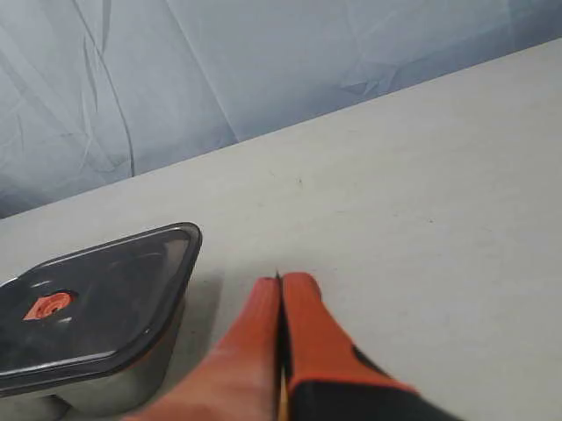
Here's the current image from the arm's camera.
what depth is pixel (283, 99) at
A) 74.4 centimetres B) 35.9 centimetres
A)
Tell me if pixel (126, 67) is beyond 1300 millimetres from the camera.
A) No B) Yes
A)
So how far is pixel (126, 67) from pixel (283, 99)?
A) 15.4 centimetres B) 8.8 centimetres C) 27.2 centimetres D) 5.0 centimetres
C)
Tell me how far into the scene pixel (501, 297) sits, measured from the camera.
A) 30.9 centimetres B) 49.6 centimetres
A)
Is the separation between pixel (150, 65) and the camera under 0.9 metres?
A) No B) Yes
B)
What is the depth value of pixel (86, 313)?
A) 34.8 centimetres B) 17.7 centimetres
A)
